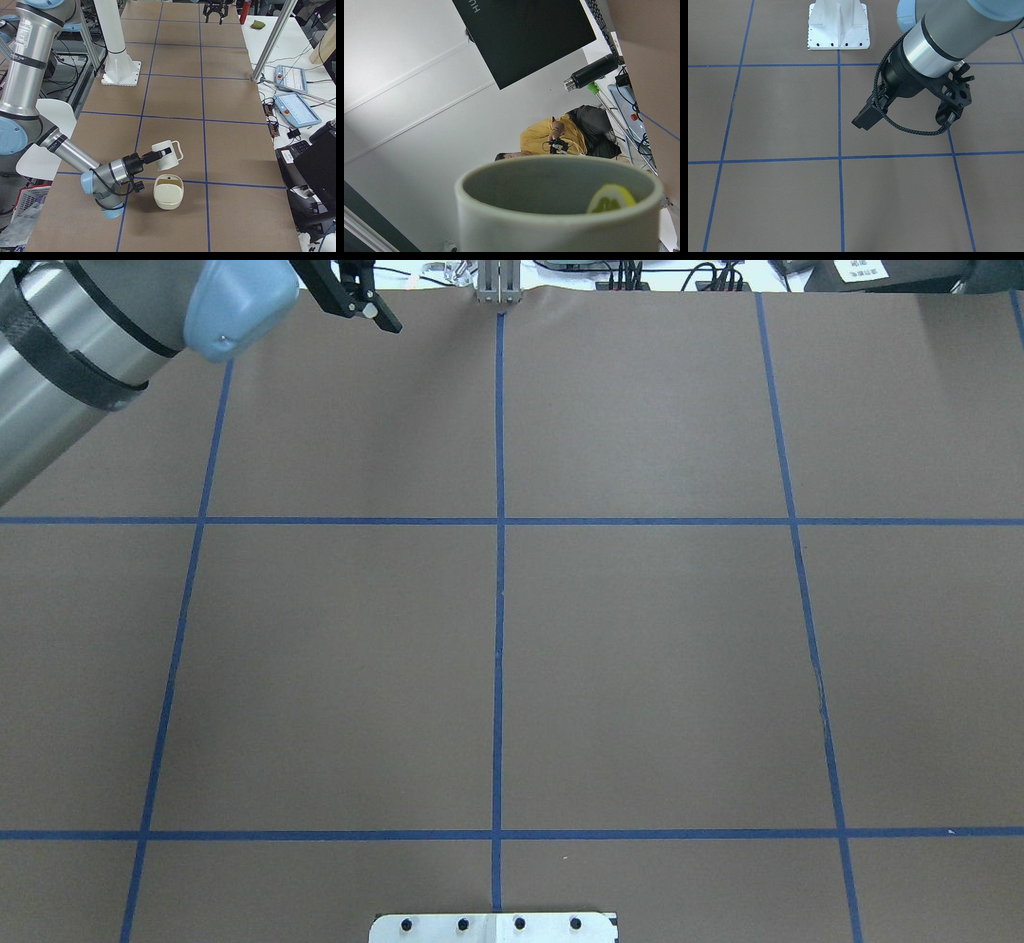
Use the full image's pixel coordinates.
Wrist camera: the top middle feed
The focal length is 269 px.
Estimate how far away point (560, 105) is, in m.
2.895
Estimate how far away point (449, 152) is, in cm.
285.7
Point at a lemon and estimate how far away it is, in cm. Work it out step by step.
Pixel: (611, 199)
Edge pixels: (590, 200), (631, 194)
Span in the image = sqrt((631 - 590)^2 + (200 - 194)^2) = 41 px
Physical span ≈ 2.6 cm
Distance from the camera = focal length * physical span / span in the image = 269 * 2.6 / 41 = 17.1 cm
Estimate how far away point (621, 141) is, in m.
1.641
